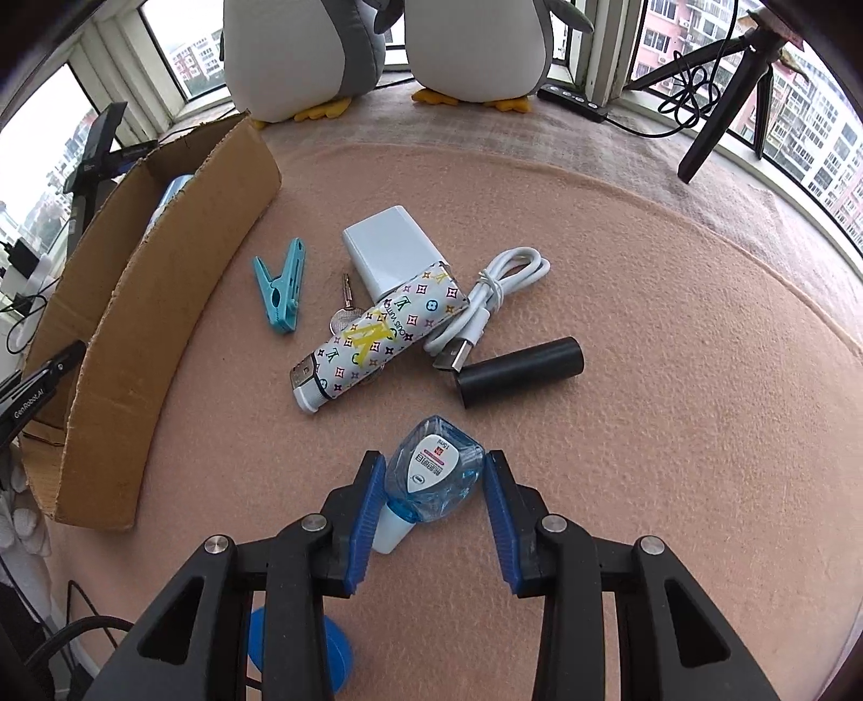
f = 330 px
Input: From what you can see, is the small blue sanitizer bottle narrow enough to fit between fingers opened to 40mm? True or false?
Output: true
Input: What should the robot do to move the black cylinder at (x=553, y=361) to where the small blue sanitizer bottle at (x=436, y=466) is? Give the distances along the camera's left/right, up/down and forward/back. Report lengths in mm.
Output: 46 left, 35 down, 16 back
